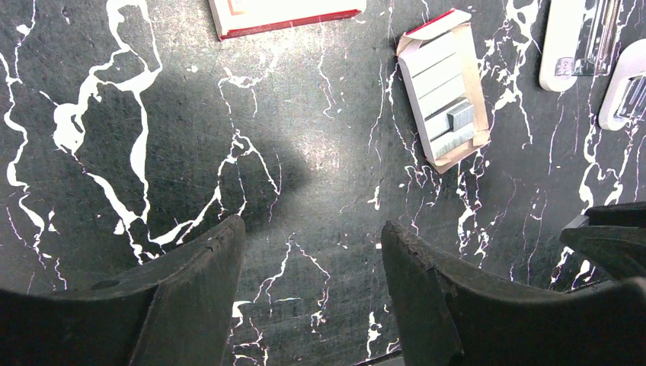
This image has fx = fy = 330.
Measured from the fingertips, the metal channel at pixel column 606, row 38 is 253mm away.
